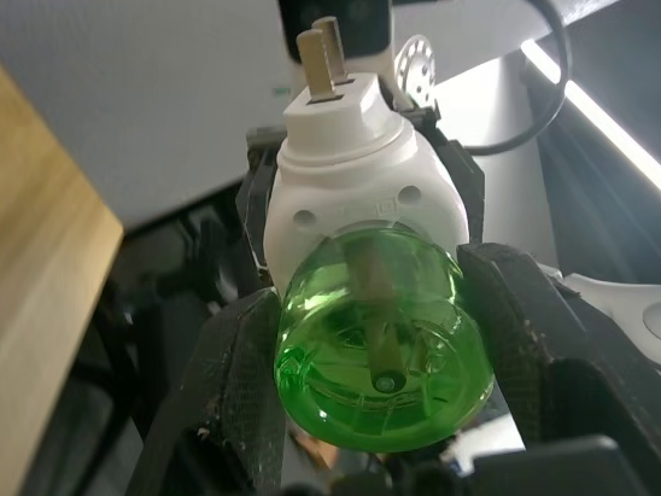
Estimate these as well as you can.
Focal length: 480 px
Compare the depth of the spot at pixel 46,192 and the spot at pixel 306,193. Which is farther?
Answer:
the spot at pixel 46,192
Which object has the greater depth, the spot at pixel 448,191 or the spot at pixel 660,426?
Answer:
the spot at pixel 448,191
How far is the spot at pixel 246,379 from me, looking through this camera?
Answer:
3.3 inches
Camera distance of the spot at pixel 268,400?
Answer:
3.7 inches
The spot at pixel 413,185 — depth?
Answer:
4.1 inches
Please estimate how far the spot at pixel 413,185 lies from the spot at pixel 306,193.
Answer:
0.9 inches
